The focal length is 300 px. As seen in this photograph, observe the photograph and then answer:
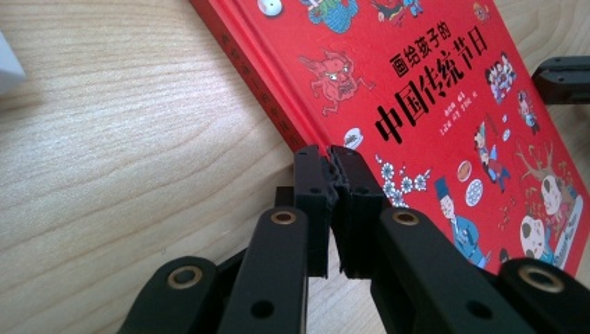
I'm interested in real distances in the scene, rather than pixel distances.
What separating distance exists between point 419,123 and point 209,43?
0.292ft

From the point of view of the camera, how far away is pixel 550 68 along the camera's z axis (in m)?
0.203

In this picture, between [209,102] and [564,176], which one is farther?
[564,176]

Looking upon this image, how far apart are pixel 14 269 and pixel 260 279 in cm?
6.5

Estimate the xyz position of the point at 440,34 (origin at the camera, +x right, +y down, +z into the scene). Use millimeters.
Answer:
(73, -67, 151)

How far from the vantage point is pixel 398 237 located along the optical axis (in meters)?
0.064

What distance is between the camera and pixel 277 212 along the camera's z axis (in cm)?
7.1

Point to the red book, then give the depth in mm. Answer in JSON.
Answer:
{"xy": [432, 105], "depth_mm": 136}

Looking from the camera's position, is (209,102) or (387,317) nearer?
(387,317)

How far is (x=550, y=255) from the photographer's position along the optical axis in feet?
0.575

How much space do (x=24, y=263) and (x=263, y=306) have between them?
65 millimetres

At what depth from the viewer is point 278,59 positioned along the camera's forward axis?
93 millimetres

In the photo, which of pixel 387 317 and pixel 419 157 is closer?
pixel 387 317

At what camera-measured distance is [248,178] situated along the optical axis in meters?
0.104

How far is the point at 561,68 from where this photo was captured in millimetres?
202

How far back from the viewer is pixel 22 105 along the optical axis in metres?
0.078

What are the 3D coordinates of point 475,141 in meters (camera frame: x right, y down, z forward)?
(0.092, -0.013, 0.153)

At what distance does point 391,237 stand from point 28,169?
0.091 meters
